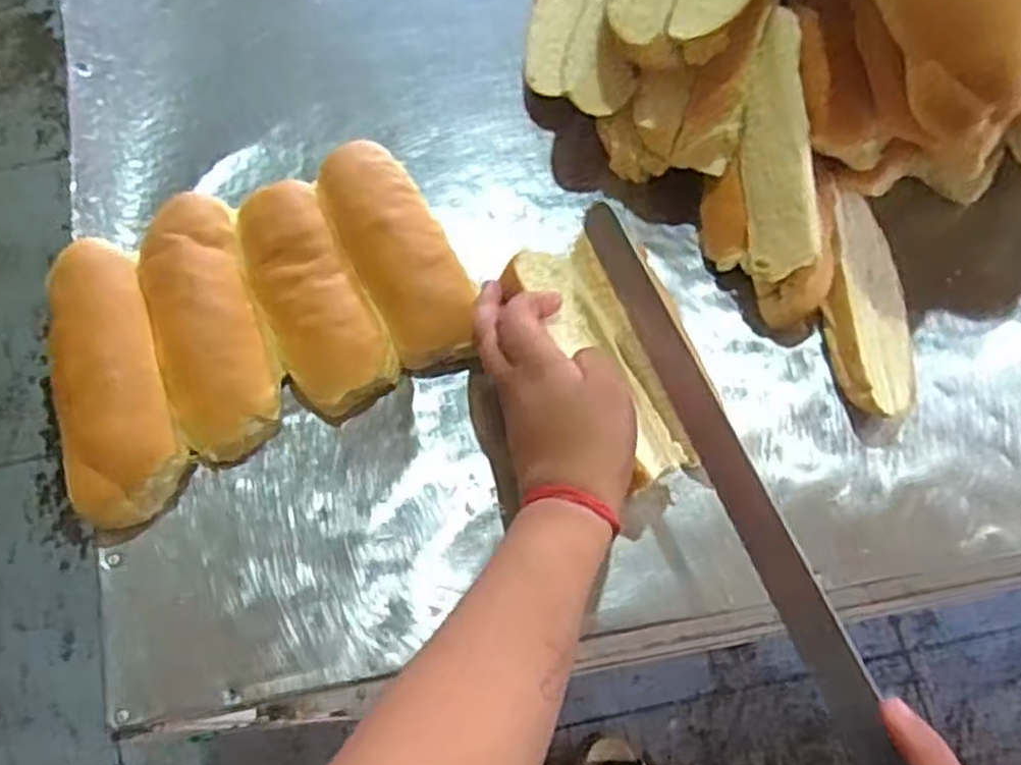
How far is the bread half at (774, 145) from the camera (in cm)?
45.2
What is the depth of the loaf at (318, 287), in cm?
46.8
